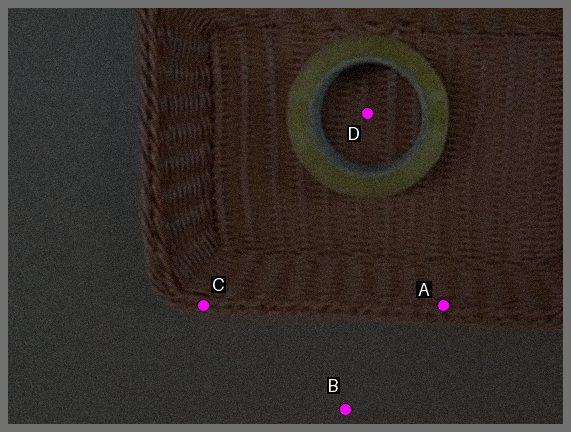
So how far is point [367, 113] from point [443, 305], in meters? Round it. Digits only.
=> 0.15
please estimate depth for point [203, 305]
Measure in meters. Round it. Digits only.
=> 0.57
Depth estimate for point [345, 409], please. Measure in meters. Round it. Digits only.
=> 0.63
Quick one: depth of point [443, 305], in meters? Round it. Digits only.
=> 0.55
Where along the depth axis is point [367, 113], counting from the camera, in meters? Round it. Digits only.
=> 0.59
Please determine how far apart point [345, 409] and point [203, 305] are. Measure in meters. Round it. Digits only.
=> 0.15
